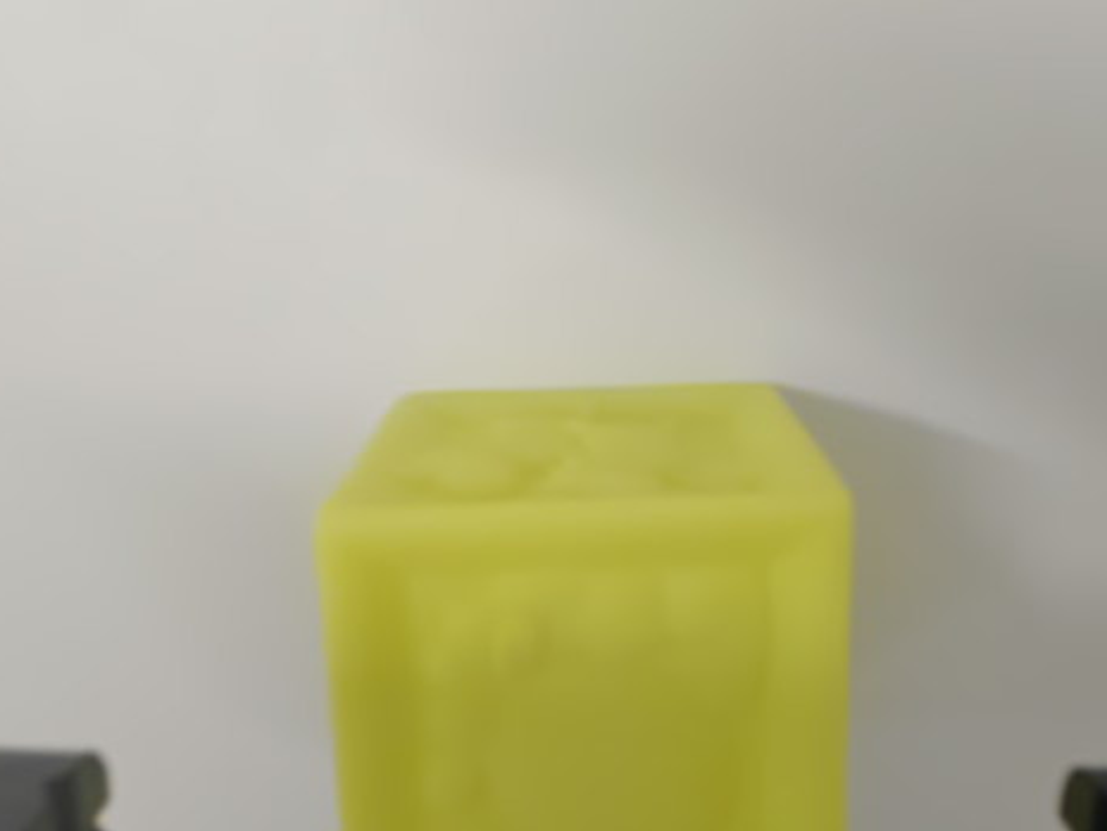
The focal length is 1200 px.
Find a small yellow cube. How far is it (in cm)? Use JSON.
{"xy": [589, 589], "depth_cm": 12.4}
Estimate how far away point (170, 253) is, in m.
0.17
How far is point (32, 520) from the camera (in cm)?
17.5
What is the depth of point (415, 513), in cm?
12.4
